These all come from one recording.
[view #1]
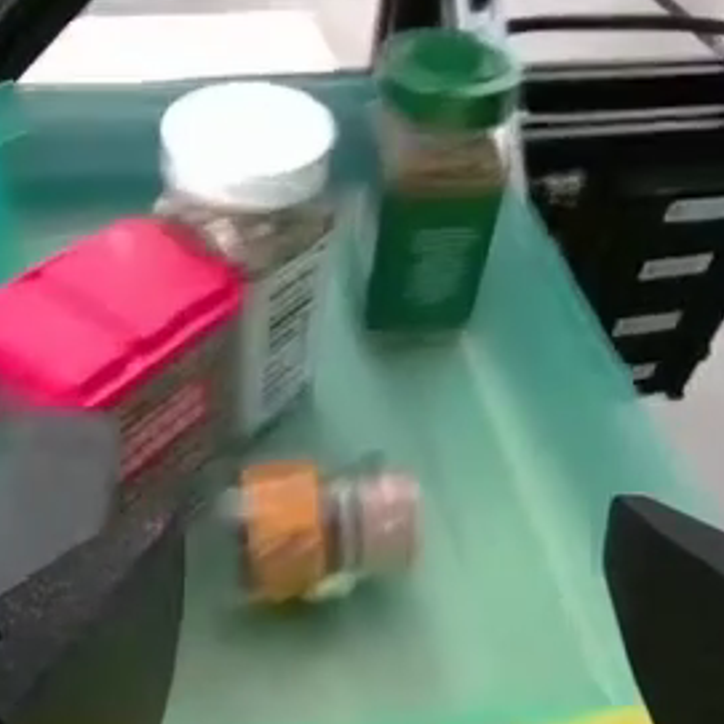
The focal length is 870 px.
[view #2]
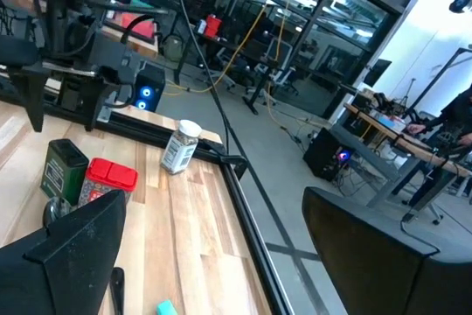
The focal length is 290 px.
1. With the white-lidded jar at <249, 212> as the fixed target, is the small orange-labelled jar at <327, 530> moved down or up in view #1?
Up.
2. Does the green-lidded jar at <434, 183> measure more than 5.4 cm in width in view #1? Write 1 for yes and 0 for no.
0
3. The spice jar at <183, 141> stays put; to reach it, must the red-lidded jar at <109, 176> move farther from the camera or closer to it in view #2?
Farther.
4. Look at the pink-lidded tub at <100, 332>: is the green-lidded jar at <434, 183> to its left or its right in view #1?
Right.
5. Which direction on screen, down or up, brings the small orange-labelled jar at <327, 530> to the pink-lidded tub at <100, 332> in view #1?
Up.
